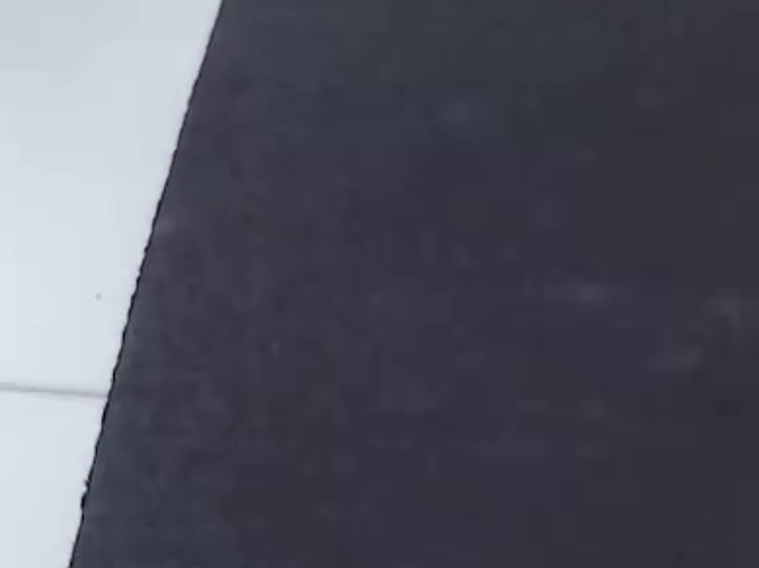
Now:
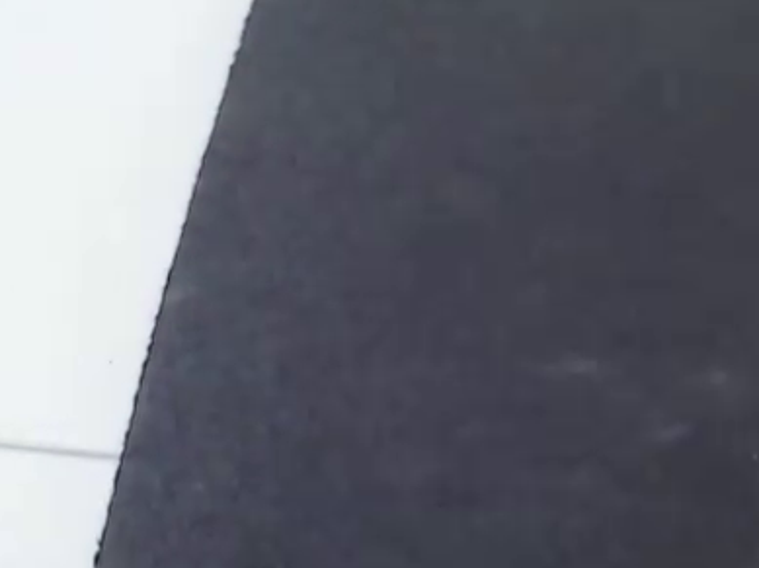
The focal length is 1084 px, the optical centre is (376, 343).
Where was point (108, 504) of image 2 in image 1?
[95, 444]
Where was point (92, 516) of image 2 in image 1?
[79, 458]
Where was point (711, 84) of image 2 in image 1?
[718, 7]
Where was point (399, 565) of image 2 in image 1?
[397, 502]
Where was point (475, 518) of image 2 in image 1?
[476, 452]
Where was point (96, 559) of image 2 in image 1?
[83, 500]
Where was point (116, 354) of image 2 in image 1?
[103, 287]
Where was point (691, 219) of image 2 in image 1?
[700, 142]
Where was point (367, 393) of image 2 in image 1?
[363, 322]
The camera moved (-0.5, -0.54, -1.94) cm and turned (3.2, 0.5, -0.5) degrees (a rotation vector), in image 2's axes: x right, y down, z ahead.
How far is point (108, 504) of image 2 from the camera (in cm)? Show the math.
In image 1: (95, 444)
Lens distortion: too large to triangulate
Depth by eye ≈ 42.4 cm
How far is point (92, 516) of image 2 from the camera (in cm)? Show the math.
In image 1: (79, 458)
Lens distortion: too large to triangulate
Depth by eye ≈ 44.0 cm
